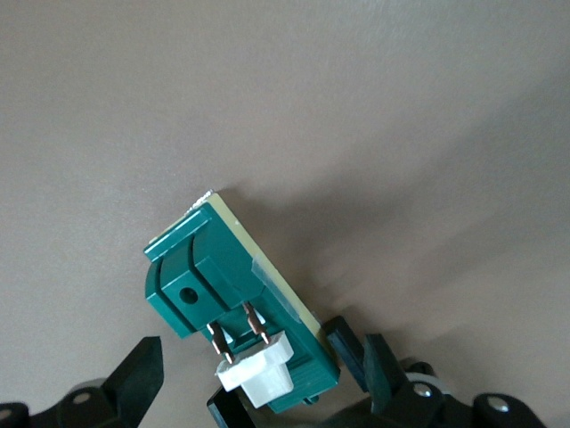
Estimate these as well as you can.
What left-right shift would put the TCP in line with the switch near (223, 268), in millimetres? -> Left: 18 mm.
